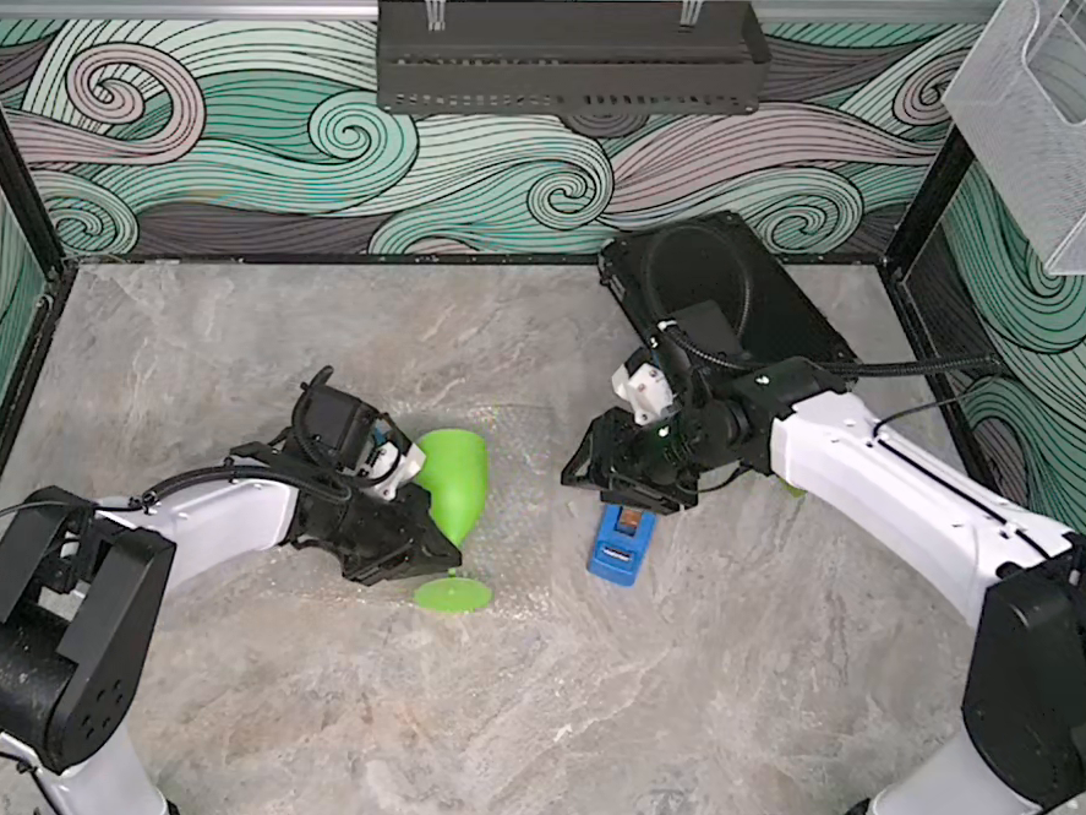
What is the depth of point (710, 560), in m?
0.950
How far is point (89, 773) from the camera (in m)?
0.538
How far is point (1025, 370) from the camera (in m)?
1.025
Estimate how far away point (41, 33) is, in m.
1.022
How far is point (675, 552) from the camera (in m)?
0.962
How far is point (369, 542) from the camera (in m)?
0.801
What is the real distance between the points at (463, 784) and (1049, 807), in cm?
48.4
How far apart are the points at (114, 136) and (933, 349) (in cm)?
111.8
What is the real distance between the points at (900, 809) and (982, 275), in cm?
72.0
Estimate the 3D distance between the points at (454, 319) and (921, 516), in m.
0.720
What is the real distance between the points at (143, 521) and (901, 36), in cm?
97.9
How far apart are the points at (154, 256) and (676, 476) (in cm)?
83.5
